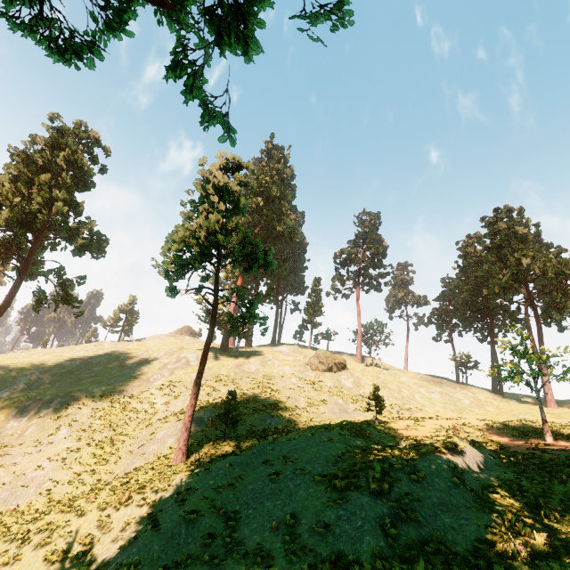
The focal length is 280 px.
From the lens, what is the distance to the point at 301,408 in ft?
99.4

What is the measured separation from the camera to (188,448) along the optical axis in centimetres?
2012

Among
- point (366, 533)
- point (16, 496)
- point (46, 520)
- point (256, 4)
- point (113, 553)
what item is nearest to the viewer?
point (256, 4)

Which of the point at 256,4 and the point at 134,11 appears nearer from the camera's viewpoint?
the point at 256,4

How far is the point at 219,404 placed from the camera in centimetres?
2708

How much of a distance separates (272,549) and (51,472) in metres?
21.1

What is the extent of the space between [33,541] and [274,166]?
60322 millimetres

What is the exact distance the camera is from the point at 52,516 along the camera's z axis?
47.9 ft

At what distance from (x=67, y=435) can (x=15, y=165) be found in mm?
27582

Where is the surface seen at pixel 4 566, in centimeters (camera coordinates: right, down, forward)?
(-1204, 1212, 1225)

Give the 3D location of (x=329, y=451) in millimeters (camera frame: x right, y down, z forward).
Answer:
(2133, 8036, 13789)

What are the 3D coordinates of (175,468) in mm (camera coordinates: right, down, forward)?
(-6454, 10880, 16859)

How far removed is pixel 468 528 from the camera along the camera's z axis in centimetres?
895

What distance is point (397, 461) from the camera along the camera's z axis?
11922 mm

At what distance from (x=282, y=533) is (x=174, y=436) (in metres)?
15.5

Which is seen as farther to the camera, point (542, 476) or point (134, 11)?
point (542, 476)

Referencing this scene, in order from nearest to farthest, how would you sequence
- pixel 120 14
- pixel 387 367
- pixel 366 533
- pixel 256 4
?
pixel 256 4 < pixel 120 14 < pixel 366 533 < pixel 387 367

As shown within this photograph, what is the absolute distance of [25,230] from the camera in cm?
2911

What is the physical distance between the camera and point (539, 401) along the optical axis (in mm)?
19797

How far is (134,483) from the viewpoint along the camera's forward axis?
1602cm

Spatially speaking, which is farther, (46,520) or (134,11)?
(46,520)

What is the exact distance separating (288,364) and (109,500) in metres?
29.2

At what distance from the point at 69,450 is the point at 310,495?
2243 centimetres
